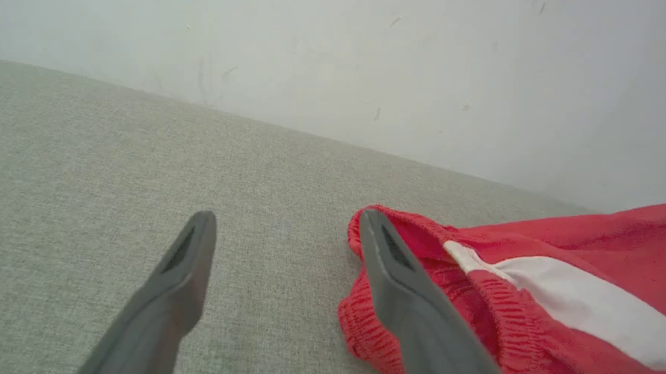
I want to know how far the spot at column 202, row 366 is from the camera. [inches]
6.1 inches
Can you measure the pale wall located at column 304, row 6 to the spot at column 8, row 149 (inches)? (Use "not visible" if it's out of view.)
14.5 inches
